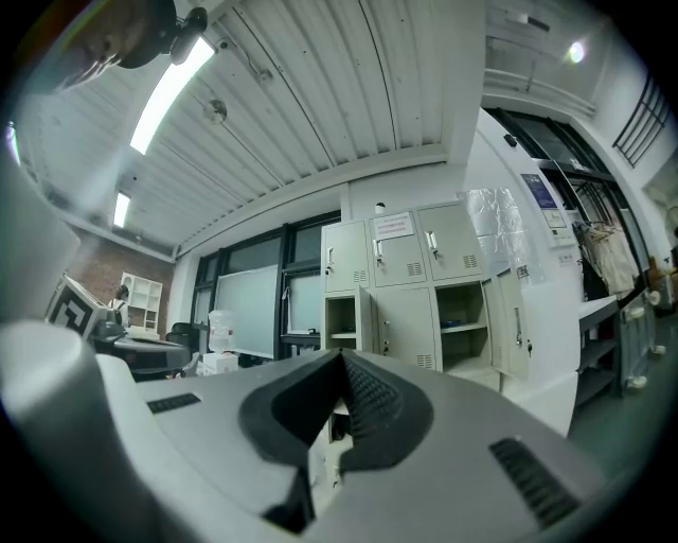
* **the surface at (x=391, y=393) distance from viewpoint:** 2 in
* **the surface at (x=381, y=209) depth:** 38 in
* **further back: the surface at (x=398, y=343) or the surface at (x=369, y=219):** The surface at (x=369, y=219)
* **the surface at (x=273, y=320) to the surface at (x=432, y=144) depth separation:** 23 in
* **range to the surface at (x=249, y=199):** 82 in
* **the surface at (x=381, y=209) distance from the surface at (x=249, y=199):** 83 in
